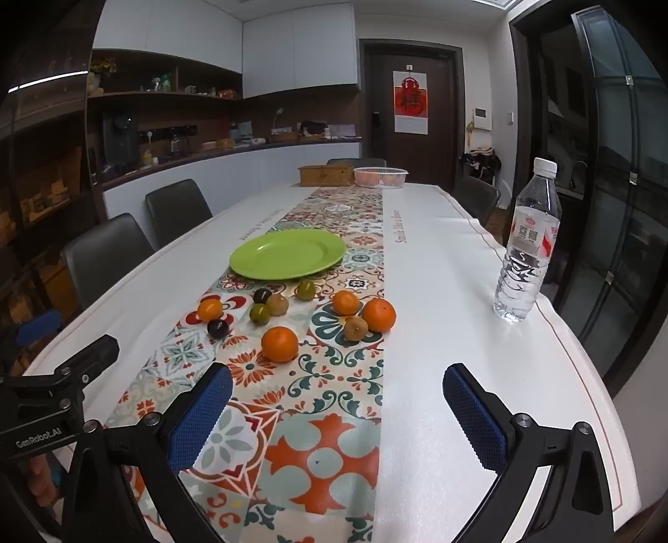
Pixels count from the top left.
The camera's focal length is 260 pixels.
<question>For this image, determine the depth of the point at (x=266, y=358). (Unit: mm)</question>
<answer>about 271mm</answer>
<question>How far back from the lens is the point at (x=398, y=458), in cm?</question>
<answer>about 17.0cm</answer>
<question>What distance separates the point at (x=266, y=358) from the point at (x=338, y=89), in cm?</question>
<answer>about 227.2cm</answer>
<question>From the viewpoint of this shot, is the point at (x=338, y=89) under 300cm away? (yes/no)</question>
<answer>yes</answer>
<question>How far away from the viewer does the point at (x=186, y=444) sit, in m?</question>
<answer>about 0.061m</answer>
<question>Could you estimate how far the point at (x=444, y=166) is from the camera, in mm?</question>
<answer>about 2211mm</answer>
